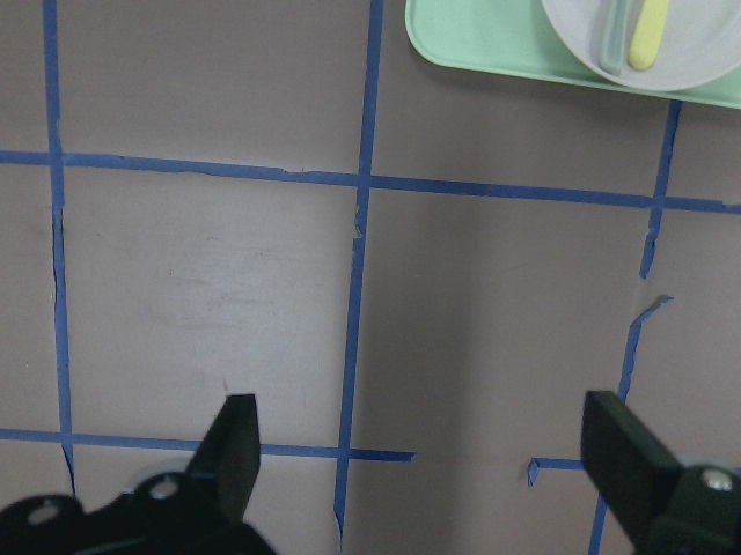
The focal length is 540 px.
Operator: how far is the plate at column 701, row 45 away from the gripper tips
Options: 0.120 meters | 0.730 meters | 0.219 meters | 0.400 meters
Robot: 0.400 meters
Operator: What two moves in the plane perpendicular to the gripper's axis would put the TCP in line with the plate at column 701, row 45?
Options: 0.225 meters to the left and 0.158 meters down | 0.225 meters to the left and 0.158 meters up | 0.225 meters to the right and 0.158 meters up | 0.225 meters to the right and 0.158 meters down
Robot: 0.225 meters to the right and 0.158 meters up
